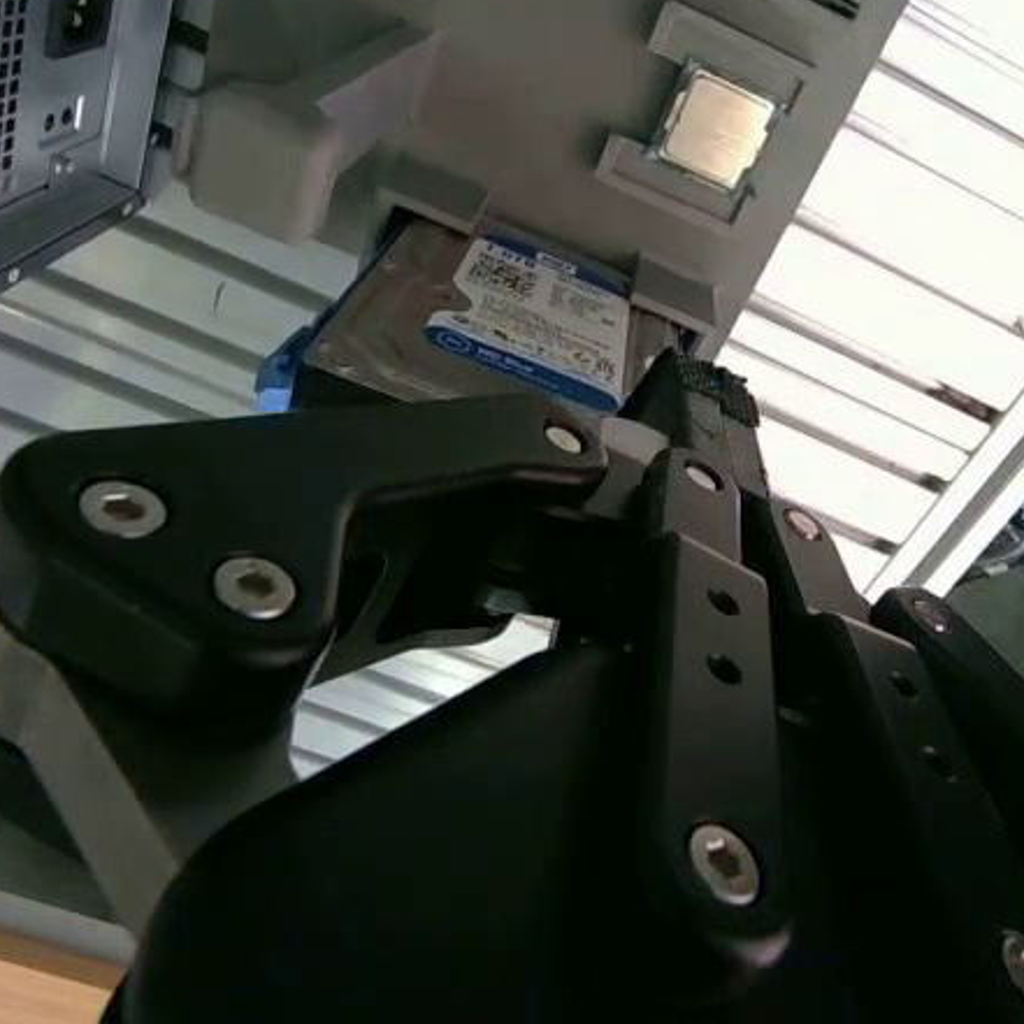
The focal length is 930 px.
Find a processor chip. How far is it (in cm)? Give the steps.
Pixel: (716, 128)
Endpoints: (671, 108), (761, 151)
Span in pixels = √((761 - 671)² + (151 - 108)²) = 100 px
Actual span ≈ 3.5 cm
Distance = focal length × actual span / span in pixels = 930 × 3.5 / 100 = 32.5 cm
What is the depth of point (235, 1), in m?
0.318
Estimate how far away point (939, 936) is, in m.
0.066
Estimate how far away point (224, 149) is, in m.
0.206
